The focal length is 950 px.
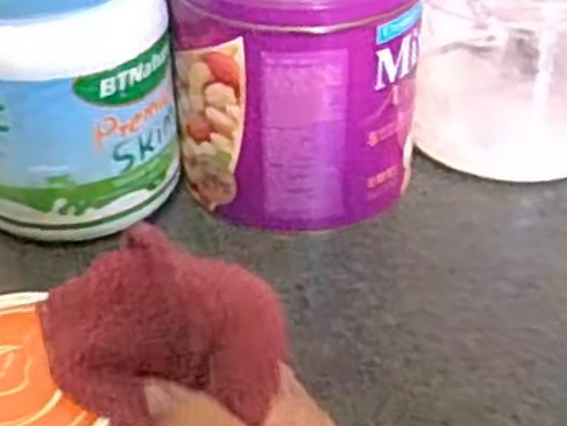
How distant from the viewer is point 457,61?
619 mm

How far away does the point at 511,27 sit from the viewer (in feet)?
1.935

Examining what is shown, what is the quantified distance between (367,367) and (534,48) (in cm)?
22.1

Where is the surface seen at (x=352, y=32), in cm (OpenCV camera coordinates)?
(3.7, -9.9, 52.9)

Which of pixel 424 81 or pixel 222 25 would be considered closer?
pixel 222 25

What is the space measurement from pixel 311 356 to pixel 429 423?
0.229 ft

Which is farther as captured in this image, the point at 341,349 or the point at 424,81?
the point at 424,81

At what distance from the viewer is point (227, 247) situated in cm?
57.9

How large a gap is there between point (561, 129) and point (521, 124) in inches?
0.89

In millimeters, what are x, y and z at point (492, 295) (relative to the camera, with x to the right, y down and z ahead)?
(111, 43, 549)

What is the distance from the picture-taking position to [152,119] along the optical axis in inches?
22.24

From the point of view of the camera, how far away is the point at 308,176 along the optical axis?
0.575 m

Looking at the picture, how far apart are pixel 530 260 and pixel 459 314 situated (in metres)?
0.060

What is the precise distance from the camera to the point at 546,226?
23.79 inches

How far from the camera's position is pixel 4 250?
61.6 cm

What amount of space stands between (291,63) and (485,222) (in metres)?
0.163

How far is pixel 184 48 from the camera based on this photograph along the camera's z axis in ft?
1.844

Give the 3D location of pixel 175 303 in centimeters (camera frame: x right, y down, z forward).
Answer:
(-3.6, 3.0, 32.1)

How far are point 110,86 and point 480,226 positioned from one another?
238 millimetres

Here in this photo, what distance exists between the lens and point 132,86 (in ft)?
1.763
